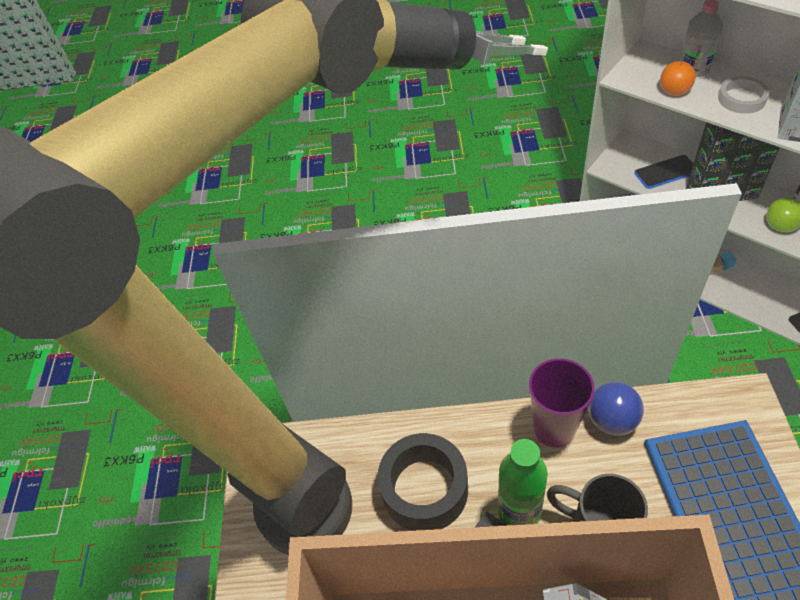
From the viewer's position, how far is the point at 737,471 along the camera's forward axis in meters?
0.837

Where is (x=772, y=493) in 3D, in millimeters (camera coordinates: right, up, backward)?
(433, -225, -817)

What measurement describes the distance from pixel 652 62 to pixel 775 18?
0.262 m

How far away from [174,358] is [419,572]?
15.59 inches

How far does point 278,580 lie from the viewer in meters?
0.832

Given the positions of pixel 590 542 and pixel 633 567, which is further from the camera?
pixel 633 567

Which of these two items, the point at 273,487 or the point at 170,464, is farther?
the point at 170,464

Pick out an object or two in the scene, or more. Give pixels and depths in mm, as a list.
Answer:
- cup [559, 395]: 895 mm

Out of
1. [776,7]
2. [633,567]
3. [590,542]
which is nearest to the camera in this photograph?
[590,542]

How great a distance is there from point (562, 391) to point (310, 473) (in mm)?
337

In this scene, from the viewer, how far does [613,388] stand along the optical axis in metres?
0.867

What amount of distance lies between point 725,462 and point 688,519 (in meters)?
0.221

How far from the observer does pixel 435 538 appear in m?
0.673

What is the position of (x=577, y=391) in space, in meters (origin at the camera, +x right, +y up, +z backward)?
(0.219, -0.113, -0.866)

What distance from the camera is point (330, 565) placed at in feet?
2.371

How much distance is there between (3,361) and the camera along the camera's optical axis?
201.0 cm

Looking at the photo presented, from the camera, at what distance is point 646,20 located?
165.7 cm

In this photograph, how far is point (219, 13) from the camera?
3.026 meters
